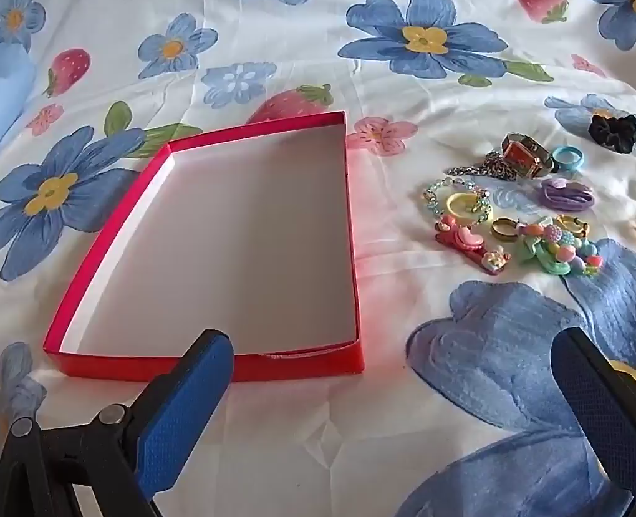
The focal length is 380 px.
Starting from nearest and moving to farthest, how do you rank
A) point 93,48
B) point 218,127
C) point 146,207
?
point 146,207 → point 218,127 → point 93,48

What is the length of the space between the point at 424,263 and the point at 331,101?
284 millimetres

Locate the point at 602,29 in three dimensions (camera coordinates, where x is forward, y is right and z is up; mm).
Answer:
(515, 560, 465)

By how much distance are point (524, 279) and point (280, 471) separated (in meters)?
0.18

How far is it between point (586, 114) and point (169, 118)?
1.870 feet

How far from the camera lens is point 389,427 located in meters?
0.16

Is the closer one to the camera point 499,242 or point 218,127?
point 499,242

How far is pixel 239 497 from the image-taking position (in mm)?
151

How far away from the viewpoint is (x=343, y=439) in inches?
6.43

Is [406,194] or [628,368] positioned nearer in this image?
[628,368]

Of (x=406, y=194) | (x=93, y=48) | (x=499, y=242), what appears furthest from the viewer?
(x=93, y=48)

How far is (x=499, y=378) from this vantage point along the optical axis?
168mm

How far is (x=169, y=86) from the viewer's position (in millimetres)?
516

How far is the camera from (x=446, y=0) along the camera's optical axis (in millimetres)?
555

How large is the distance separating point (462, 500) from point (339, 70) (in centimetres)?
53.2

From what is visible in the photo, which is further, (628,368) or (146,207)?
(146,207)

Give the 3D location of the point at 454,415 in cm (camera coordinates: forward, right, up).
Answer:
(16.0, 6.0, -7.4)

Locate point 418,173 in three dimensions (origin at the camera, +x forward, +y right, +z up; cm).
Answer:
(33.7, 9.1, 7.8)

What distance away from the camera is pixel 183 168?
410 mm

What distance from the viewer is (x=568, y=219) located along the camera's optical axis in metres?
0.26

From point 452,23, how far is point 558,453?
687mm

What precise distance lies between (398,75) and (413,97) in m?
0.08

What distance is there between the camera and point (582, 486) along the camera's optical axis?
0.14 metres
